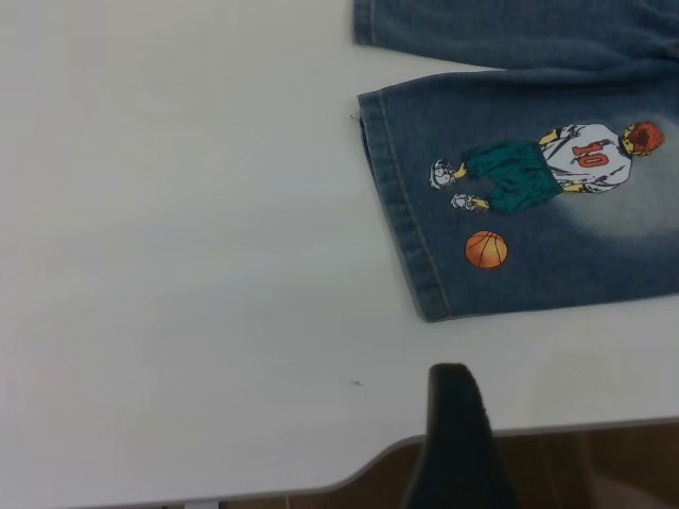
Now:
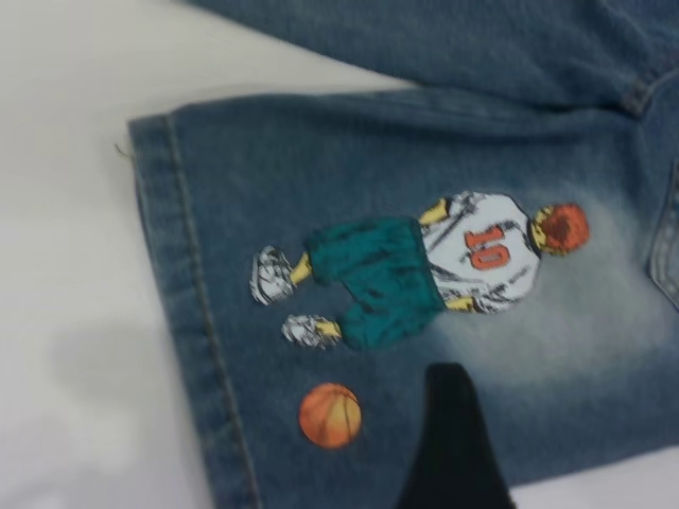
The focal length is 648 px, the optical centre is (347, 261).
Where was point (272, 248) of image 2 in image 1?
[441, 160]
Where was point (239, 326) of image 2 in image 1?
[422, 201]
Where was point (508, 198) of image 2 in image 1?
[602, 125]
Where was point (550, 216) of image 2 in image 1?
[633, 131]
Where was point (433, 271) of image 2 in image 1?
[551, 170]
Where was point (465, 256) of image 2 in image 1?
[574, 160]
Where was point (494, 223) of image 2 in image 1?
[594, 141]
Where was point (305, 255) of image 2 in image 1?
[462, 163]
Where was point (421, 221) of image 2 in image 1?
[540, 142]
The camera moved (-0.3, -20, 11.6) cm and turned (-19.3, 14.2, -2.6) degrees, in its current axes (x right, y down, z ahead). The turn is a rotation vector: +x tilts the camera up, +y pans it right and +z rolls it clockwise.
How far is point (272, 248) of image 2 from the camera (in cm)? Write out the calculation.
Same point in image 1: (441, 160)
Lens distortion: small
Without the rotation = (441, 160) rotated by (19.3, -14.2, 2.6) degrees = (290, -84)
Shift in y = -84 - 248 = -332 px
Pixels from centre = -84 - 261 = -345 px
Depth = (focal length * move down - pixels from centre * move ahead) / shift = (648 * (-20) - (-345) * 11.6) / (-332) = (-12960 - (-4002)) / (-332) = -8958 / (-332) = 27.0 cm
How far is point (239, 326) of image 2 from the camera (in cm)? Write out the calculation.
Same point in image 1: (422, 201)
Lens distortion: small
Without the rotation = (422, 201) rotated by (19.3, -14.2, 2.6) degrees = (267, -37)
Shift in y = -37 - 326 = -363 px
Pixels from centre = -37 - 261 = -298 px
Depth = (focal length * move down - pixels from centre * move ahead) / shift = (648 * (-20) - (-298) * 11.6) / (-363) = (-12960 - (-3456.8)) / (-363) = -9503.2 / (-363) = 26.2 cm
